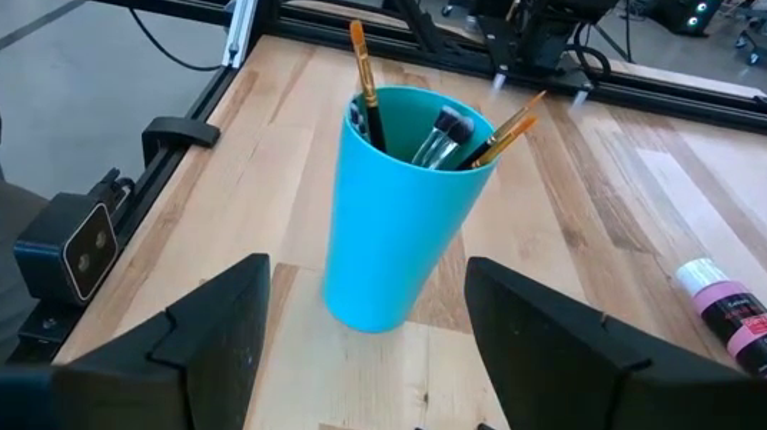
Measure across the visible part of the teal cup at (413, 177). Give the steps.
Real size ≈ 14.0 cm
Endpoints: (394, 327), (425, 91)
Size in the image = √((425 - 394)² + (327 - 91)²) = 238 px
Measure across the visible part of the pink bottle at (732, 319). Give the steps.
Real size ≈ 3.4 cm
Endpoints: (717, 335), (754, 298)
Size in the image = √((754 - 717)² + (335 - 298)²) = 52 px
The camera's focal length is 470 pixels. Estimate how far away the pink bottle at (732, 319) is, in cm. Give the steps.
Distance = focal length · real size / size in the image = 470 · 3.4 / 52 = 30.7 cm
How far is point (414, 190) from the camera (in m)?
0.20
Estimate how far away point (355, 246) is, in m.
0.24
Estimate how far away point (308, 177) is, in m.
0.39
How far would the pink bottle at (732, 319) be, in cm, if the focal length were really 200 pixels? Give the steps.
Distance = focal length · real size / size in the image = 200 · 3.4 / 52 = 13.1 cm
